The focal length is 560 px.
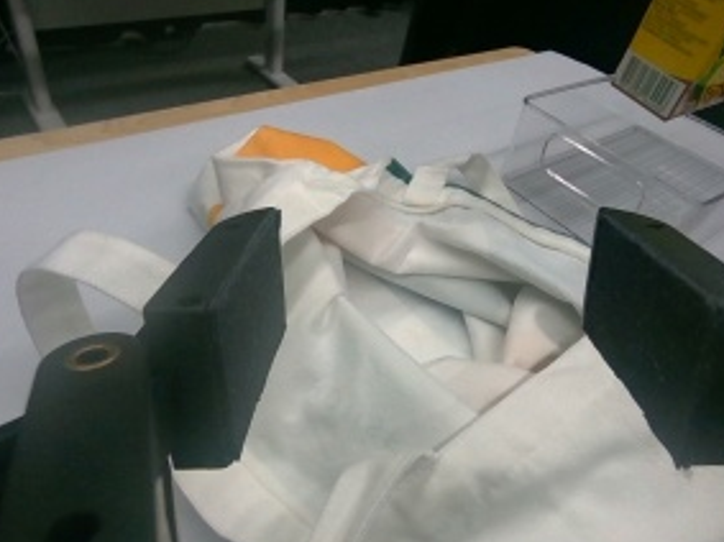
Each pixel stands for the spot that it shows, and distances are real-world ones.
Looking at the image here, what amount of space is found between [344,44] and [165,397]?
245.8cm

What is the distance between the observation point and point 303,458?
0.797ft

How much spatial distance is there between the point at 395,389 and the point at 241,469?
73mm

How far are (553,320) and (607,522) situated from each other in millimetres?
123

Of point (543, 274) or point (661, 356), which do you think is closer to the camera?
point (661, 356)

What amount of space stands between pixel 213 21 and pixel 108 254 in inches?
89.26

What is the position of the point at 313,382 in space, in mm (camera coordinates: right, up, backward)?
(-21, -50, -254)

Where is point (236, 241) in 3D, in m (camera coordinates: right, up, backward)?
(-0.021, 0.005, -0.094)

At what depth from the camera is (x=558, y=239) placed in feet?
1.150

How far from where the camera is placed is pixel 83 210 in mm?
378

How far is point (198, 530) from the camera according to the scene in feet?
0.773

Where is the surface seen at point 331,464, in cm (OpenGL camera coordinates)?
(-1.3, -8.3, -24.0)

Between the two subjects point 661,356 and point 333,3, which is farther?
point 333,3

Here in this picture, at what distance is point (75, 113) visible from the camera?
5.431ft

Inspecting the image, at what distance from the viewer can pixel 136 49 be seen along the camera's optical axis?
2.024 m

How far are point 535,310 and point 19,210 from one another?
0.329 metres

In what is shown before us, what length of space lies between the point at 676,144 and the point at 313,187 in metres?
0.499

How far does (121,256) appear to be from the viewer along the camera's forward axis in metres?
0.216

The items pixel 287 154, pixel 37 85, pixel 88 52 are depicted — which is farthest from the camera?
pixel 88 52

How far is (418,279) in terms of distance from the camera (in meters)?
0.343

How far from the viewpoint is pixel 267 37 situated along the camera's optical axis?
74.00 inches

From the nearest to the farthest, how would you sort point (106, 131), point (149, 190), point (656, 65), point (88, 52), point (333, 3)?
point (656, 65)
point (149, 190)
point (106, 131)
point (88, 52)
point (333, 3)
